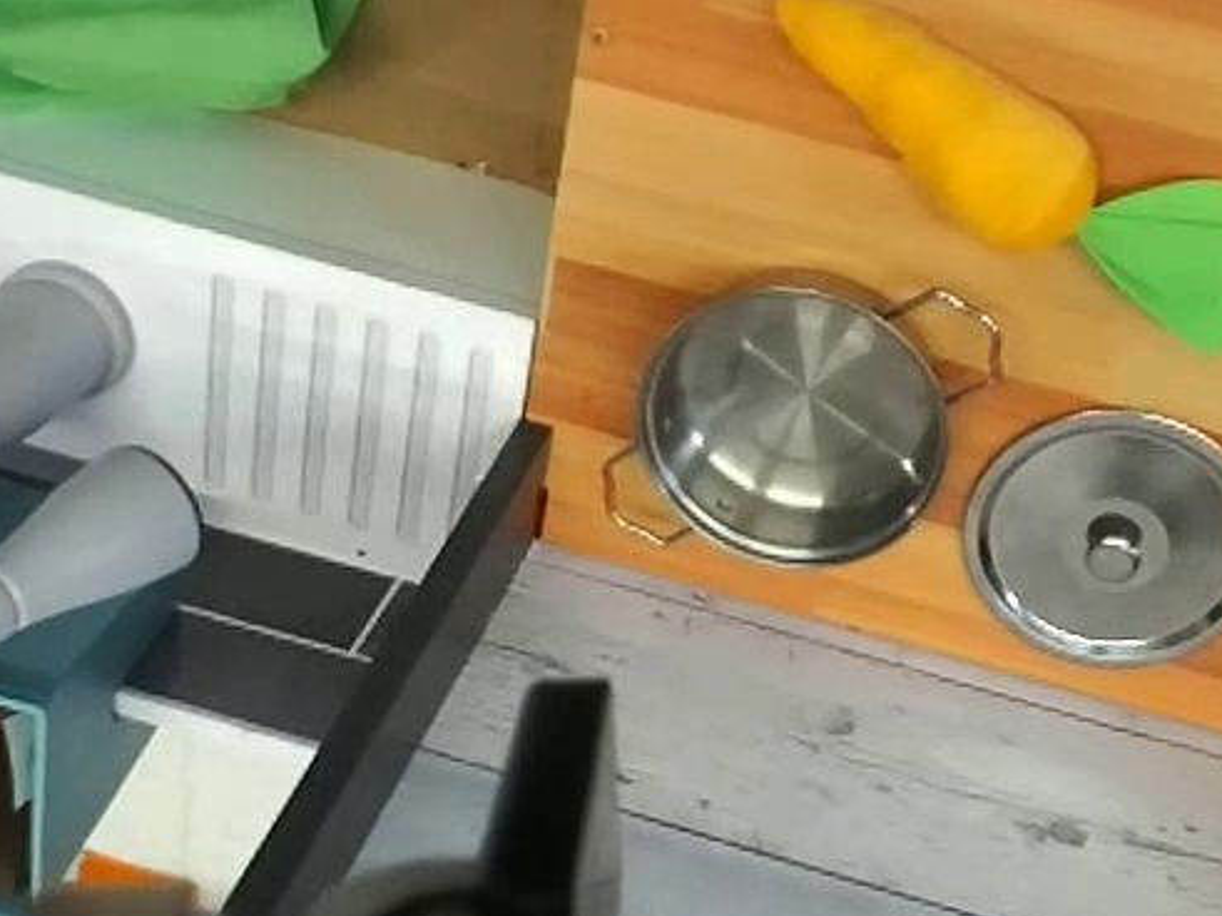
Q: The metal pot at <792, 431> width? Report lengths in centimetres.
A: 9.9
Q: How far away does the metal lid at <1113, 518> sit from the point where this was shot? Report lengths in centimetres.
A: 59.9
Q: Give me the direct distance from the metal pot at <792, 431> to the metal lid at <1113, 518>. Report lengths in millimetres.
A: 109
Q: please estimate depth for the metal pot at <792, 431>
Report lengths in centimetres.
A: 59.6
